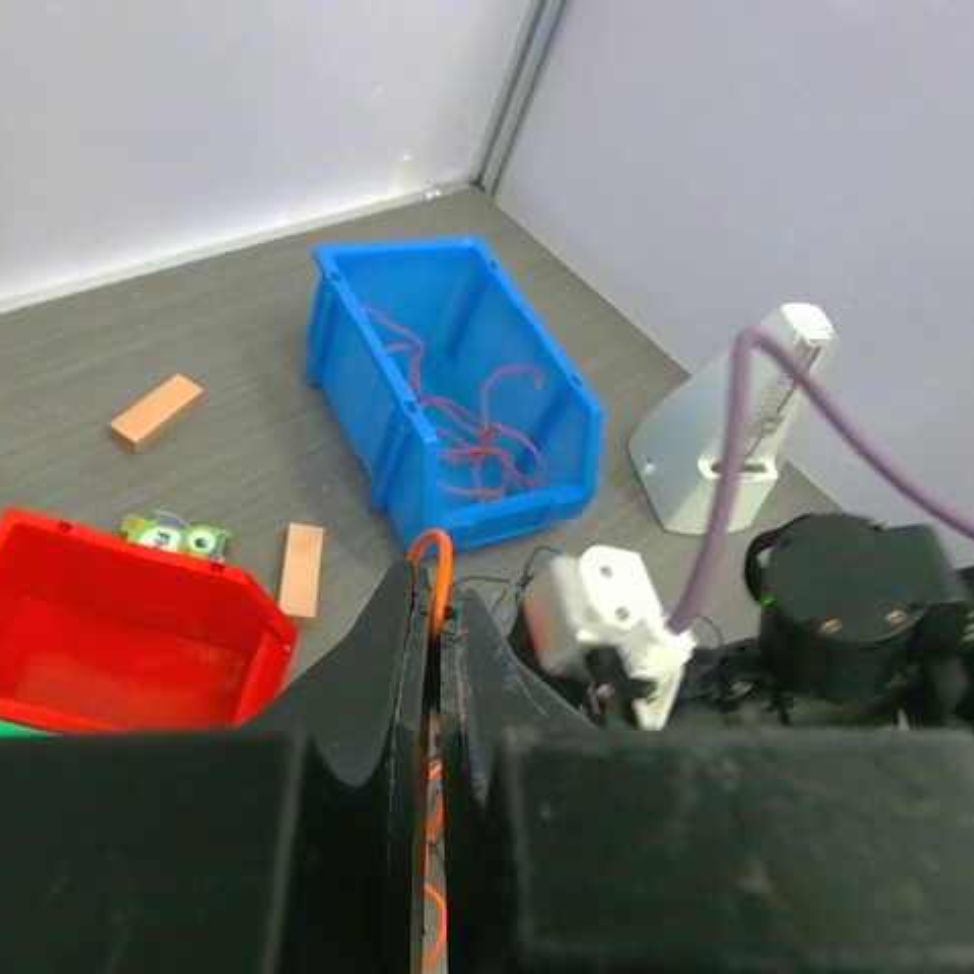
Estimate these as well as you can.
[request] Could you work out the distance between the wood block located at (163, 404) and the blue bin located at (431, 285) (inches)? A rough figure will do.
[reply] 10 in
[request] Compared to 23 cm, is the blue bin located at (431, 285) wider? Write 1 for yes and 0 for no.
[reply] 0
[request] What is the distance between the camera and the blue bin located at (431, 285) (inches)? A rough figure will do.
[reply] 29 in
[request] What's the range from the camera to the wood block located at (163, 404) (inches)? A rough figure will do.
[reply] 26 in
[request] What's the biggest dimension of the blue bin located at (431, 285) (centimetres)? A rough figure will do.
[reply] 26 cm
